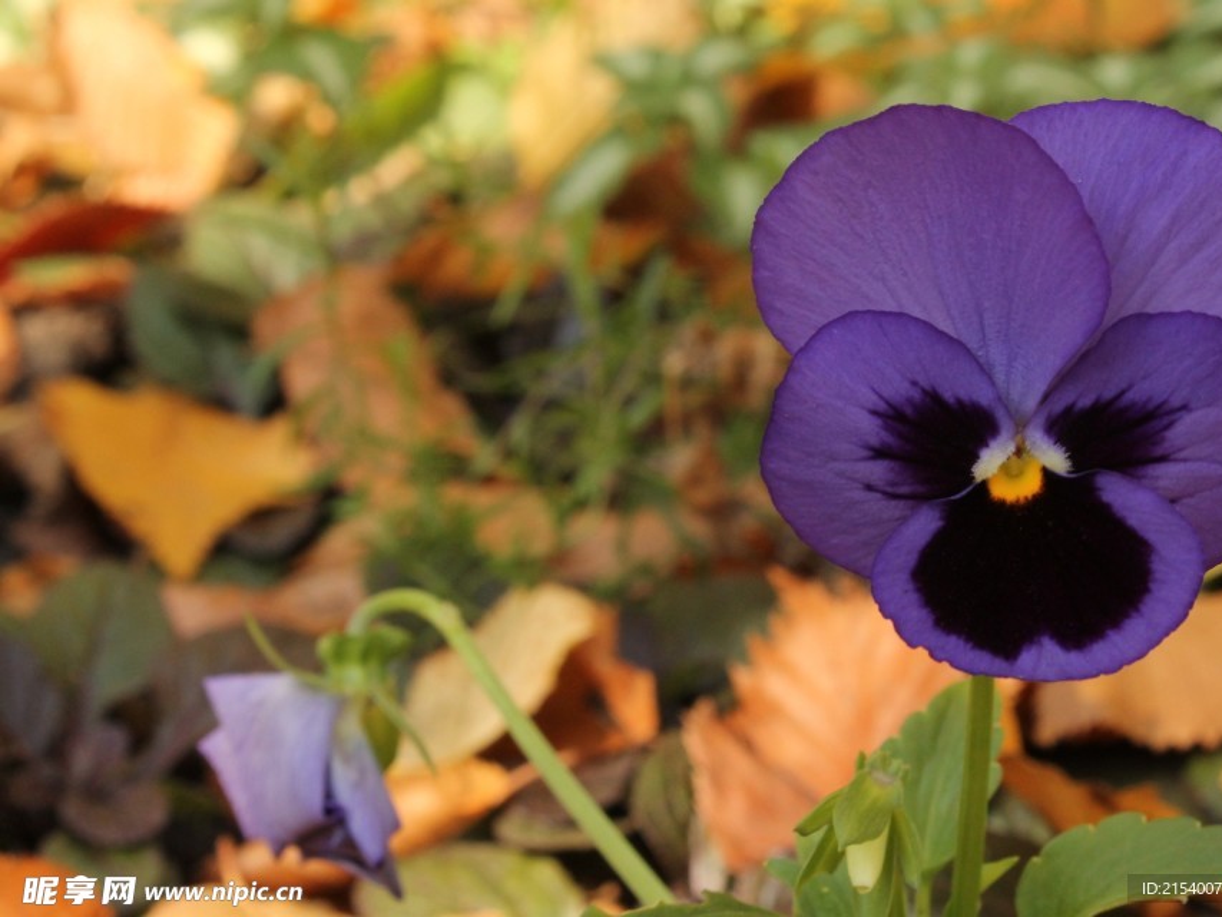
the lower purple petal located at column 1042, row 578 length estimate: 3 cm
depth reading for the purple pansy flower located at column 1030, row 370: 21 cm
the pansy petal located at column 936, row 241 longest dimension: 3 cm
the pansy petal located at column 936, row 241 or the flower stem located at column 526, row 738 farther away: The flower stem
